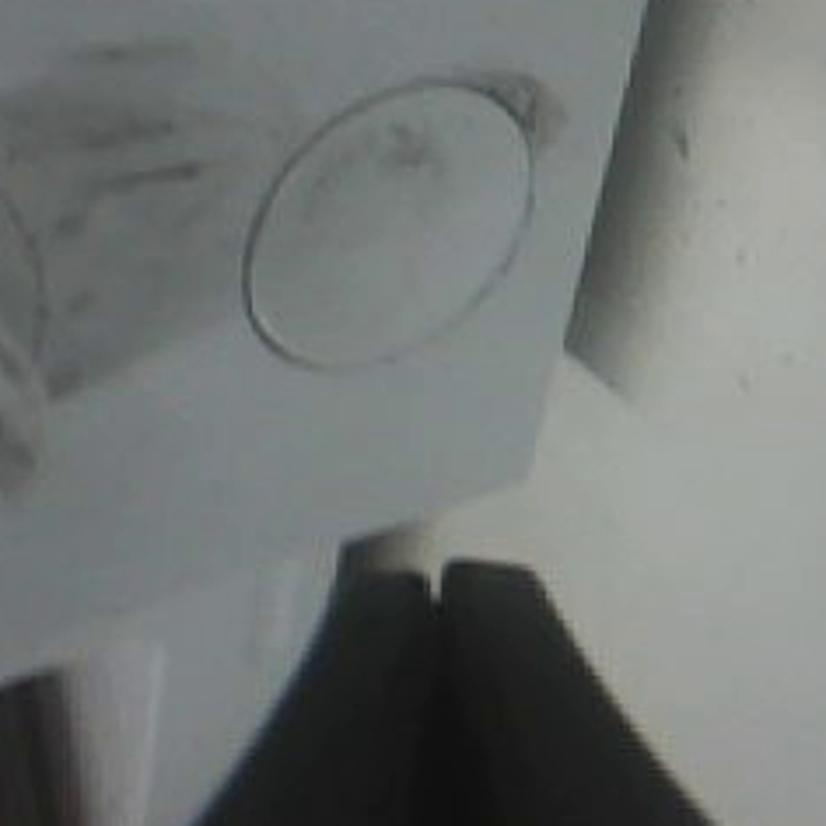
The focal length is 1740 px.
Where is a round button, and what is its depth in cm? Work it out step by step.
Pixel: (393, 222)
Edges: (270, 347), (507, 109)
Span in pixels = √((507 − 270)² + (347 − 109)²) = 336 px
True span ≈ 3.5 cm
Depth = focal length × true span / span in pixels = 1740 × 3.5 / 336 = 18.1 cm
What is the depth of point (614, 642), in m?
0.241
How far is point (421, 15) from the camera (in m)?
0.166
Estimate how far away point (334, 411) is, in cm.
19.0
